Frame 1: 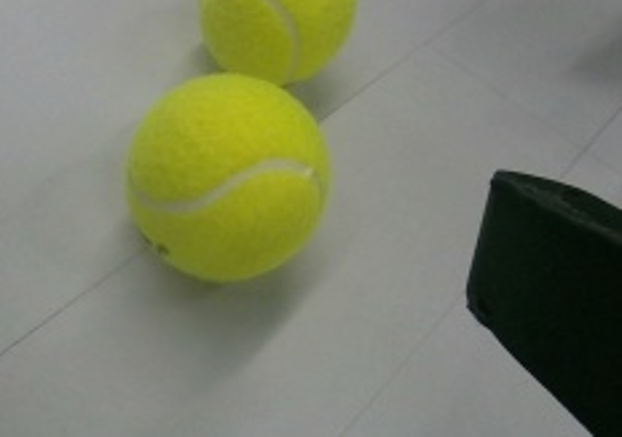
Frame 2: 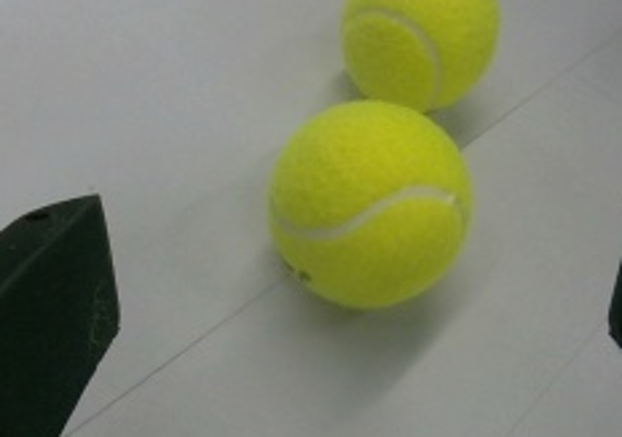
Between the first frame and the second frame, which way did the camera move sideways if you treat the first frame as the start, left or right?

left

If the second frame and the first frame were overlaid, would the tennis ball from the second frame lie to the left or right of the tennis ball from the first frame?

right

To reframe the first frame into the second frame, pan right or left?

left

